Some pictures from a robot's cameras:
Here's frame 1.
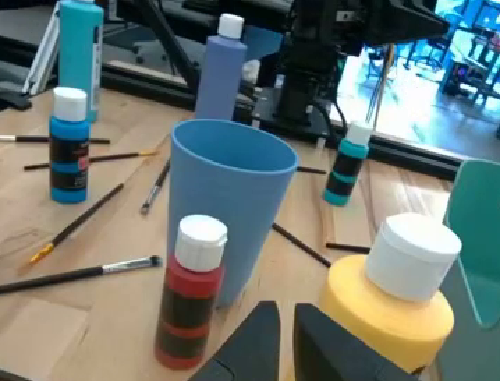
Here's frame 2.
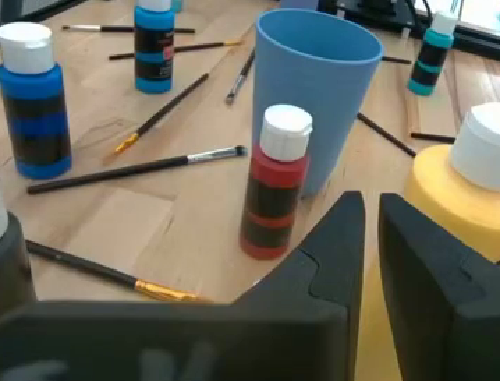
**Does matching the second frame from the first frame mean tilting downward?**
Yes.

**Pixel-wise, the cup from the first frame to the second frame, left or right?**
Right.

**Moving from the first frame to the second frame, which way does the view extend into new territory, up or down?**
Down.

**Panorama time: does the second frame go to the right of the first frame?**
No.

